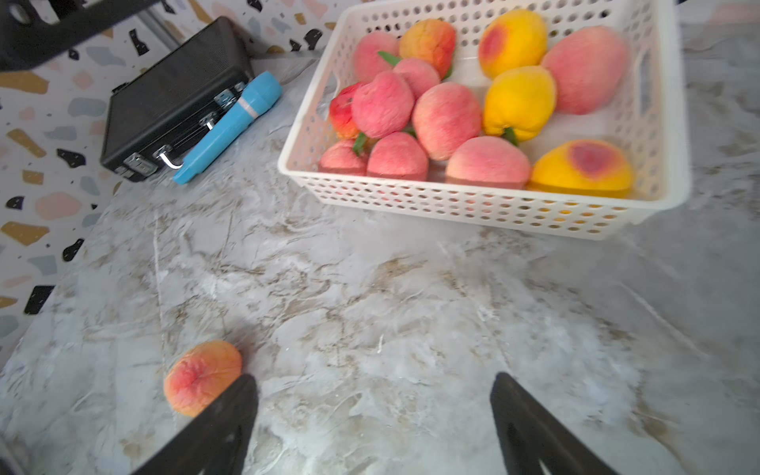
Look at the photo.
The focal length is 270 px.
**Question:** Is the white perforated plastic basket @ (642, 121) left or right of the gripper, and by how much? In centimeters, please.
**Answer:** Right 21.7 cm.

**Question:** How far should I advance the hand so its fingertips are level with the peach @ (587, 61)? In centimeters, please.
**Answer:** Approximately 22.0 cm.

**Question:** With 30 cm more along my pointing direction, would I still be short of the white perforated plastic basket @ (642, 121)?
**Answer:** No.

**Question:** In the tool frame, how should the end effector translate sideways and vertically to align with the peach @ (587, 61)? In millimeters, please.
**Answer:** Right 190 mm, then up 112 mm.

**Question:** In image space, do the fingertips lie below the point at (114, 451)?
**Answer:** No.

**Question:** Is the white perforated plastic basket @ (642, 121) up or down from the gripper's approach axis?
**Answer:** Up.

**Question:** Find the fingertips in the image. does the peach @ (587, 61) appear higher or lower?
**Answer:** Higher.

